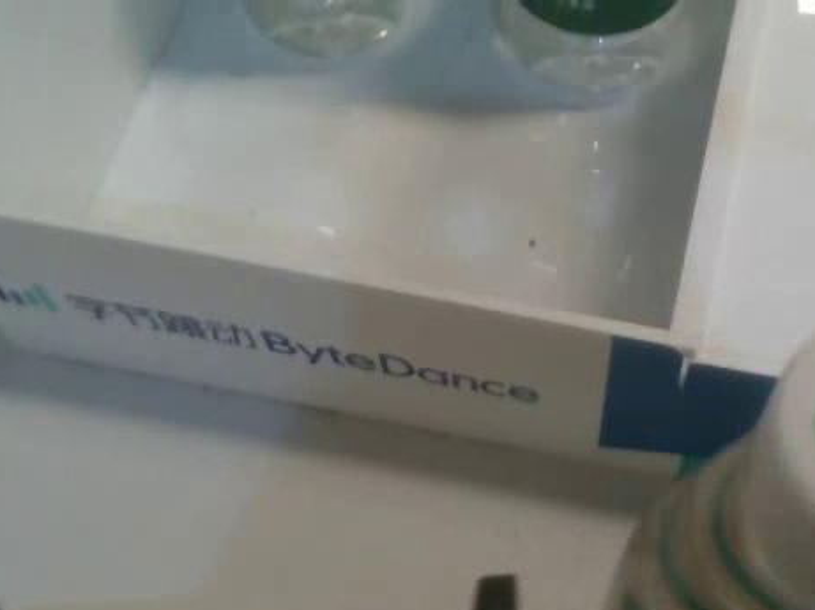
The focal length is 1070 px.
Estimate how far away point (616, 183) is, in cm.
35.6
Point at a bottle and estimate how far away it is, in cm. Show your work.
Position in the image: (313, 27)
Endpoints: (258, 29), (395, 29)
Apparent size = 395 − 258 = 137 px
Real size ≈ 4.6 cm
Distance from the camera = focal length × real size / apparent size = 1070 × 4.6 / 137 = 35.9 cm
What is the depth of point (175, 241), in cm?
25.6
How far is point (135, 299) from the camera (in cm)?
28.2
